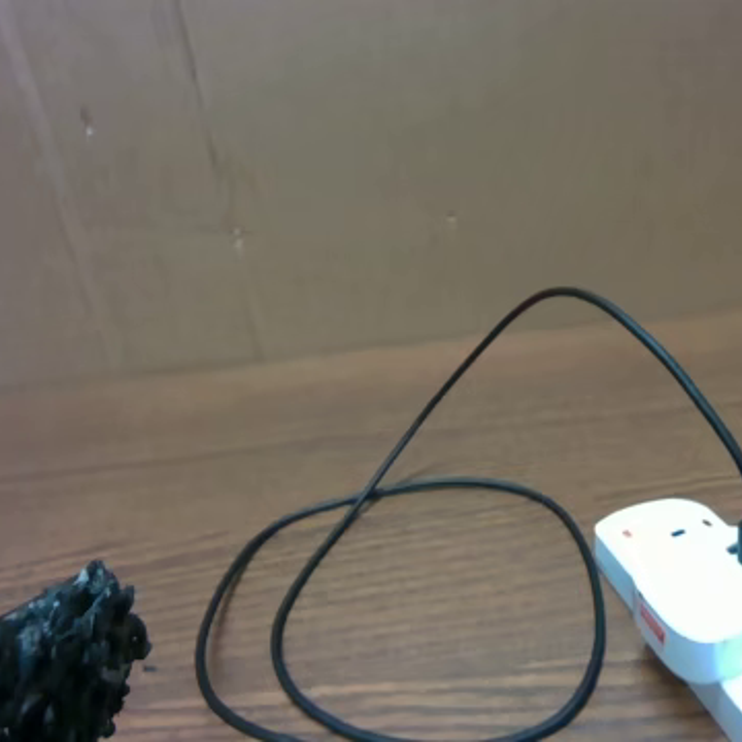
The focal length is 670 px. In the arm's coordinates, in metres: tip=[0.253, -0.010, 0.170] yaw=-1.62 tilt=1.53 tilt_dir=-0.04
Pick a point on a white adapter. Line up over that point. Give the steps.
White adapter: at (703, 600)
Going straight down, the gripper lands: below the picture
Gap right in the picture ≈ 0.080 m
Gap up in the picture ≈ 0.130 m
Picture right, in the arm's axes = (cos(yaw), sin(yaw)) = (cos(-1.62), sin(-1.62)) = (-0.049, -0.999)
Picture up, in the arm's axes = (-sin(yaw), cos(yaw)) = (0.999, -0.049)
Move = gap right · picture right + gap up · picture up = 0.080 · (-0.049, -0.999) + 0.130 · (0.999, -0.049) = (0.126, -0.086) m
New position = tip + move = (0.253, -0.010) + (0.126, -0.086) = (0.379, -0.096) m
Length of the move = √(0.126² + (-0.086)²) = 0.153 m
Lined up before moving (within 0.02 m)? 0.153 ≥ 0.02, so no
